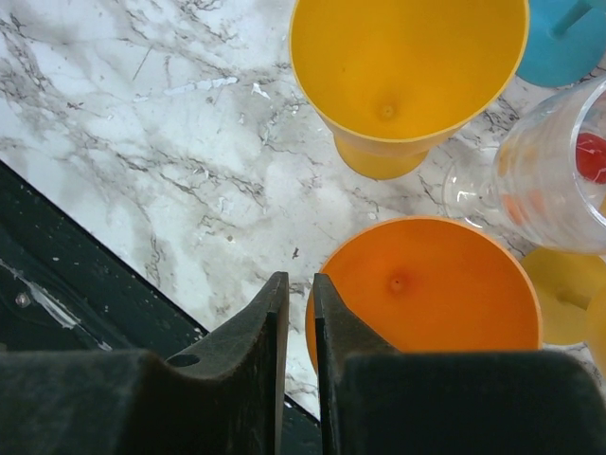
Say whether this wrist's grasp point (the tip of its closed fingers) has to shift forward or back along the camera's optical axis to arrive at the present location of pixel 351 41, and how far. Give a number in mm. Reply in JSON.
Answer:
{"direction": "forward", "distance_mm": 46}

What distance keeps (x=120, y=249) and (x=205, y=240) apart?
0.073m

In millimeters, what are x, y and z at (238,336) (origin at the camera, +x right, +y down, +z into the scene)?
(-14, 23, 89)

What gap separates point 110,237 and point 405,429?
1.159ft

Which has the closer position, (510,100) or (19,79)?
(510,100)

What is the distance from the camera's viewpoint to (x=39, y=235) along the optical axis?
0.350m

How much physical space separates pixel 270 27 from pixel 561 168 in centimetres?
25.7

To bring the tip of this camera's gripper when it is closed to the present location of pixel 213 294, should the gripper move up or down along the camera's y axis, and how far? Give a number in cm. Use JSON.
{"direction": "down", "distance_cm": 3.3}

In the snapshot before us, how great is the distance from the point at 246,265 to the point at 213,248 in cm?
3.0

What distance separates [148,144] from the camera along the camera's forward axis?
1.101ft

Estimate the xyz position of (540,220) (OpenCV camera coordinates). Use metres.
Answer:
(0.092, -0.003, 0.155)

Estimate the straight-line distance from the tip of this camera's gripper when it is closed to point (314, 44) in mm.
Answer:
98

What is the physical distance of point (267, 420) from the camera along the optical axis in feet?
0.278

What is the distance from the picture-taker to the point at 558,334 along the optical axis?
0.290 metres

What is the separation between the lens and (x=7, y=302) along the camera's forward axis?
0.353 metres

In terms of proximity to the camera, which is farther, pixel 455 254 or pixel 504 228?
pixel 504 228

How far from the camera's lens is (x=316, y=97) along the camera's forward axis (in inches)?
6.61

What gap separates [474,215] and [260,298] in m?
0.231

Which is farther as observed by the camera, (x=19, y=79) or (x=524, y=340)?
(x=19, y=79)

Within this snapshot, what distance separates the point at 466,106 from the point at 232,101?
0.678 feet

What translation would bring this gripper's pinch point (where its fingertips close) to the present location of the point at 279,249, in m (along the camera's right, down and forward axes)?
(-0.018, -0.002, 0.172)

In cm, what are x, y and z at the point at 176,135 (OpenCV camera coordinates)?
(-10.1, -7.4, 33.2)

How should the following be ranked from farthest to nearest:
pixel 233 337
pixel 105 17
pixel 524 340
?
pixel 105 17, pixel 524 340, pixel 233 337

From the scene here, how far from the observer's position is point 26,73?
13.79 inches

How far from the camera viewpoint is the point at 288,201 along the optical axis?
32.0 cm

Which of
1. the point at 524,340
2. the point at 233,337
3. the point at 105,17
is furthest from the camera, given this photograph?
the point at 105,17

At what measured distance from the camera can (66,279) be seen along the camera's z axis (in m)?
0.347
